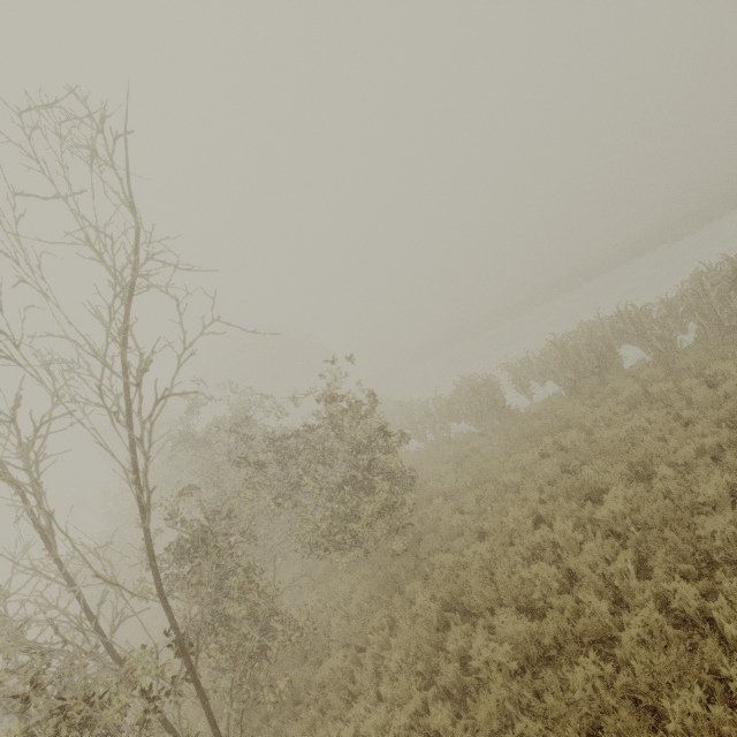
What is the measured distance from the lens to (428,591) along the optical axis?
7.40m

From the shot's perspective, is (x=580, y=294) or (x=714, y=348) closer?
(x=714, y=348)

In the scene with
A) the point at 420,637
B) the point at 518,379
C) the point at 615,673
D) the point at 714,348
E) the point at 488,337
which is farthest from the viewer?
the point at 488,337

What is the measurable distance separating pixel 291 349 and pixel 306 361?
85.9 inches

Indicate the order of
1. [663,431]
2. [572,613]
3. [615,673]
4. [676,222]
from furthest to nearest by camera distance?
1. [676,222]
2. [663,431]
3. [572,613]
4. [615,673]

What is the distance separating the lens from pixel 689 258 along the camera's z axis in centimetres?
2381

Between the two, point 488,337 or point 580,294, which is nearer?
point 580,294

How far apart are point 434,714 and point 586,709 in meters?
2.06

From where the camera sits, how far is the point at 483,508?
31.0ft

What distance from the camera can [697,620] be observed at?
4535 mm

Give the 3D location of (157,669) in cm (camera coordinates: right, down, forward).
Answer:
(-257, 366, 448)

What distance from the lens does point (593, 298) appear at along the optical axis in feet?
97.1

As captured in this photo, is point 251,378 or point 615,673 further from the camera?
point 251,378

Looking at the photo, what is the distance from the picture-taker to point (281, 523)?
1230 centimetres

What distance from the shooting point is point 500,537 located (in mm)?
7453

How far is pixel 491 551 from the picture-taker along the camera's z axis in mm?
7766

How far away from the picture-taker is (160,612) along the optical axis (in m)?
16.2

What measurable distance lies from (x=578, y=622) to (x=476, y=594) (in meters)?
1.73

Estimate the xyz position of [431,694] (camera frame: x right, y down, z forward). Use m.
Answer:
(0.96, 4.98, 5.62)

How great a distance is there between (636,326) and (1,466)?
1627cm

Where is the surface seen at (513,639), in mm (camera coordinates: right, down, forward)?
(2085, 3913, 5316)
